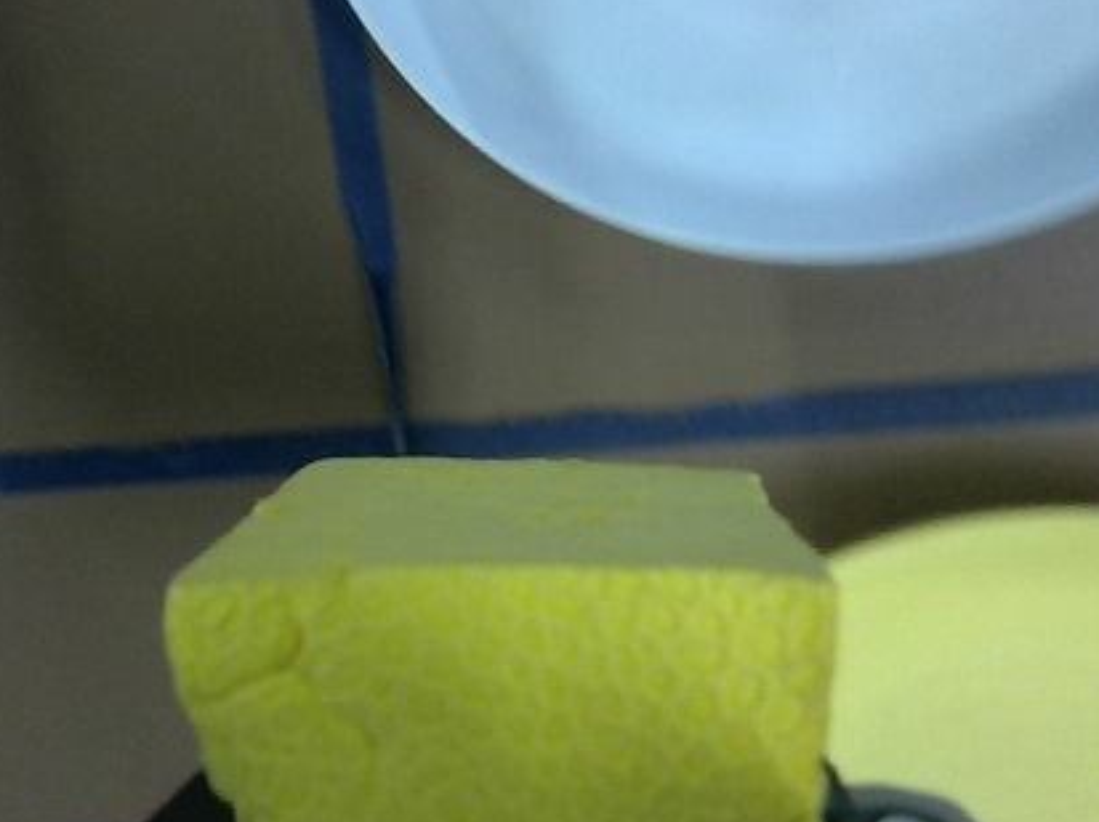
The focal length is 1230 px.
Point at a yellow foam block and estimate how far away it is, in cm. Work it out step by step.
Position in the image: (488, 692)
Edge pixels: (179, 688), (826, 688)
Size in the image = 826 - 179 = 647 px
Real size ≈ 6.2 cm
Distance = focal length * real size / size in the image = 1230 * 6.2 / 647 = 11.8 cm
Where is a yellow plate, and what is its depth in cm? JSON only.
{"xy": [1049, 666], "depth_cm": 24.9}
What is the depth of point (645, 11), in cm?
23.0
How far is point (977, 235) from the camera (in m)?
0.223
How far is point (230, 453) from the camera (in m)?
0.272
